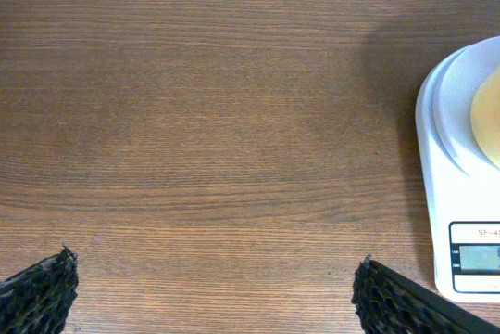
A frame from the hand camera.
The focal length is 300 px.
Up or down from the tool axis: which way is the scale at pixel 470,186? Down.
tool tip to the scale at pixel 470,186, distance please 0.252 m.
